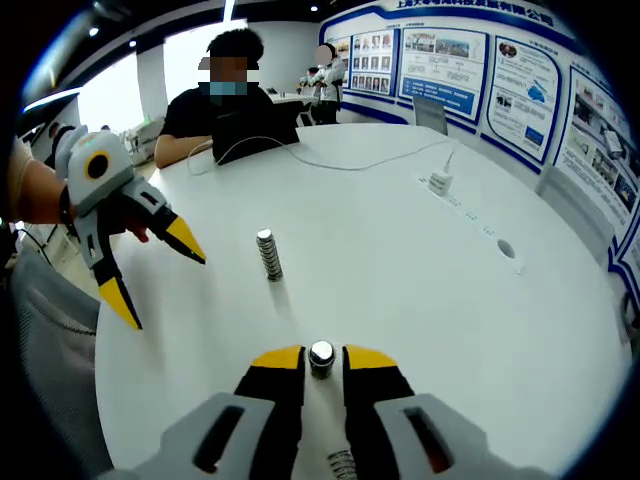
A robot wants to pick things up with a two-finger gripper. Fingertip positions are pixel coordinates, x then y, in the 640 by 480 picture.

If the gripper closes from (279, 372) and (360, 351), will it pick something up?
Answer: Yes

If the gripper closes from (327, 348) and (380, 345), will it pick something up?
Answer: No

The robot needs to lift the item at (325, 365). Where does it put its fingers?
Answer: [[293, 363], [349, 364]]

